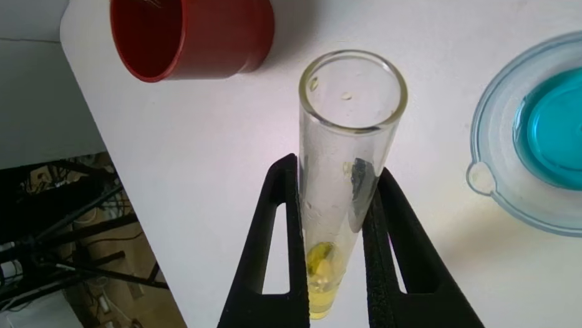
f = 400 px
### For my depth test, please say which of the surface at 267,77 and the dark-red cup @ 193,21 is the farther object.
The surface at 267,77

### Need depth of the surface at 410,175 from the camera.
26.7 cm

